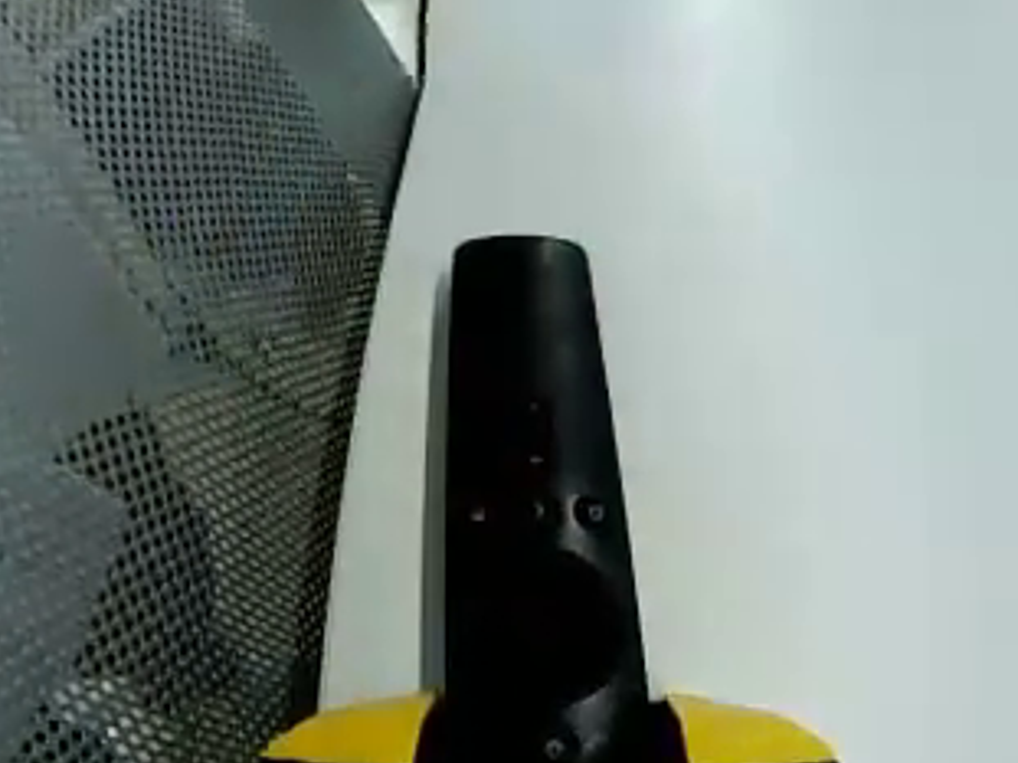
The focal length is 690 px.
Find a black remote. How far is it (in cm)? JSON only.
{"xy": [545, 699], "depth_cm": 11.4}
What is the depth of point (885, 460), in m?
0.162
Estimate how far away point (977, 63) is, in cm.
32.4
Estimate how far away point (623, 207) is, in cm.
22.2
